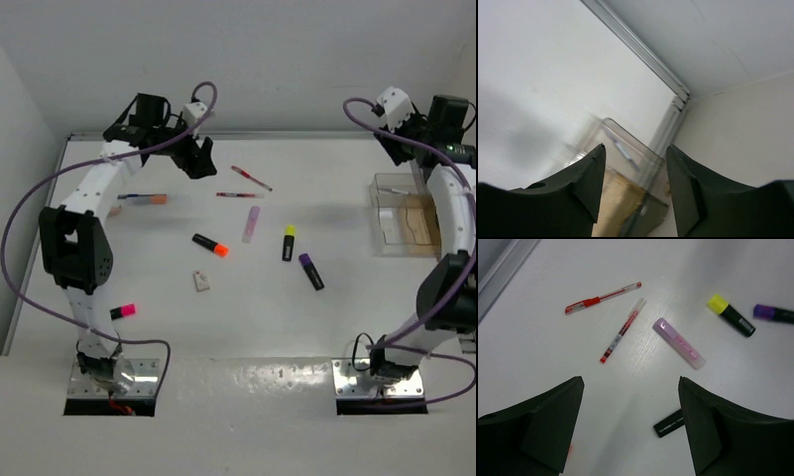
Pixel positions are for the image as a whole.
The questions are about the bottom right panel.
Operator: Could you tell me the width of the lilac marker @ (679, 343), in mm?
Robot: approximately 26 mm
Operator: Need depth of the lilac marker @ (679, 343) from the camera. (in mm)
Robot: approximately 353 mm
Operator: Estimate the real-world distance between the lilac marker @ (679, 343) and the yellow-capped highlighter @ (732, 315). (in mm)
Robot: approximately 117 mm
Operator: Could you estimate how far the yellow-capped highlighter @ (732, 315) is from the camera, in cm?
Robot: approximately 36.4 cm
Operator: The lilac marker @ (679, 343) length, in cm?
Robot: approximately 11.9 cm
